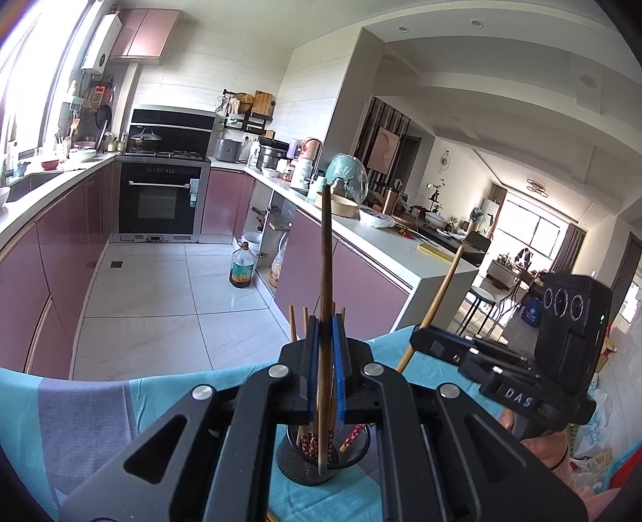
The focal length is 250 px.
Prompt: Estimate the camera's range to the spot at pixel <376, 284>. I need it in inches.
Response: around 34.0 in

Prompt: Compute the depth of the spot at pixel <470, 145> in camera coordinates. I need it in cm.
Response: around 348.7 cm

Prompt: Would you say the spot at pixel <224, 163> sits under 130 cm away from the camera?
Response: no

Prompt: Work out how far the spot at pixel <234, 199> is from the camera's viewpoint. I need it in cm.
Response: around 213.6 cm

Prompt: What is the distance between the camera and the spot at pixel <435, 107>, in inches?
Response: around 109.1 in

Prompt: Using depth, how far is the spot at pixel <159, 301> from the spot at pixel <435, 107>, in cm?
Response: around 387.2 cm

